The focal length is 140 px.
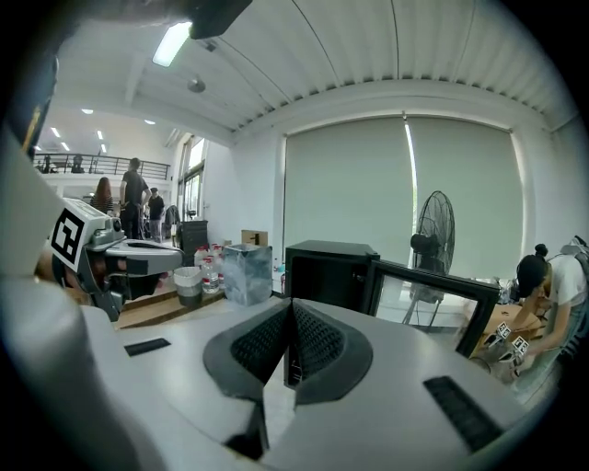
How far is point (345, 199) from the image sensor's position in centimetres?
165.2

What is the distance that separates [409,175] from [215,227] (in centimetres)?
344.2

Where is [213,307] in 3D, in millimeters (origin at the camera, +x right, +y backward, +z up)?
(-1094, -1583, -1004)

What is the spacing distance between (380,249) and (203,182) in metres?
3.969

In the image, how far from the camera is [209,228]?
299.1 cm

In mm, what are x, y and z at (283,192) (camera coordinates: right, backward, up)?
(-180, -2108, 626)

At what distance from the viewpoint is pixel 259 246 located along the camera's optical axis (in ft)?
6.506

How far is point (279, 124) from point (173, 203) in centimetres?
591.5

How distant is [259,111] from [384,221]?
2.415 meters

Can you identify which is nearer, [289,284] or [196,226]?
[289,284]

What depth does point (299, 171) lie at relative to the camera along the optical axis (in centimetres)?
194.6

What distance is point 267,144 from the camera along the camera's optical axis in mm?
1963

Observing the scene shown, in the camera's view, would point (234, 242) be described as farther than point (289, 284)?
Yes

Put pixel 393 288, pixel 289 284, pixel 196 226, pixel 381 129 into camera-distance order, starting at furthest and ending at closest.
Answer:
pixel 196 226 → pixel 381 129 → pixel 289 284 → pixel 393 288

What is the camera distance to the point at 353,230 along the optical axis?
1633 millimetres

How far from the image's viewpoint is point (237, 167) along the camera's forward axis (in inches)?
91.82

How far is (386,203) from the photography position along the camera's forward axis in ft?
4.637

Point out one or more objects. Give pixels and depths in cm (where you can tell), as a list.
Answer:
- pale cup (190, 281): 138.0 cm
- tall fan (432, 241)
- see-through bag (247, 272)
